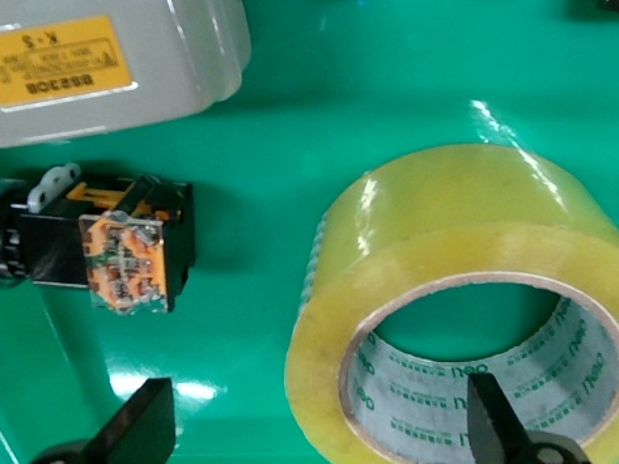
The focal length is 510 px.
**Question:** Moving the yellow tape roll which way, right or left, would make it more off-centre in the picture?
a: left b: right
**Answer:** b

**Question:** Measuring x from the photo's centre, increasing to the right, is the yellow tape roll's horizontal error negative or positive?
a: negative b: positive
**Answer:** b

